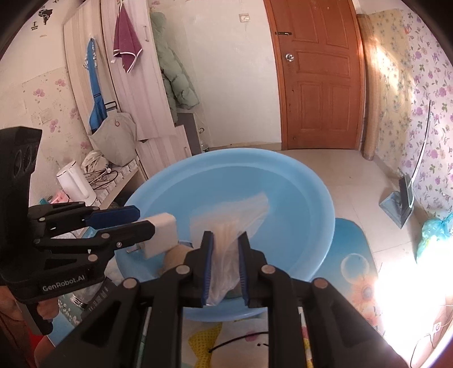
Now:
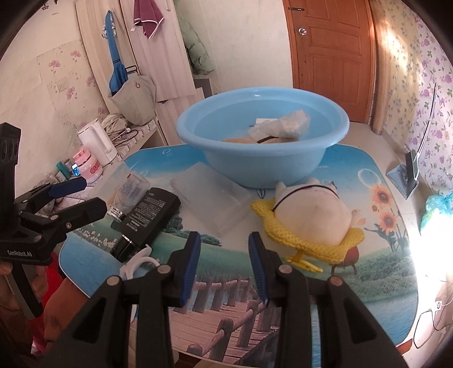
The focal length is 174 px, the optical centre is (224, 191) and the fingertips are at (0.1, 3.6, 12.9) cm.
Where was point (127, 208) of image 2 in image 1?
[86, 300]
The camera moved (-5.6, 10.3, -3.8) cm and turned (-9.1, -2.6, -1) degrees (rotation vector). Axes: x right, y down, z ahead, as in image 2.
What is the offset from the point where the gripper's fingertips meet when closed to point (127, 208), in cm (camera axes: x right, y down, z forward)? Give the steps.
Match in image 1: (86, 300)
Lens distortion: too large to triangulate
Estimated depth: about 23.0 cm
Right of the camera: about -14.5 cm
Down from the camera: about 2.6 cm
Offset = (right, down, depth) - fingertips = (-14.5, 2.6, 23.0) - (0.1, 3.6, 12.9) = (-14.6, -1.0, 10.1) cm
Would closing now pinch that exact spot? no
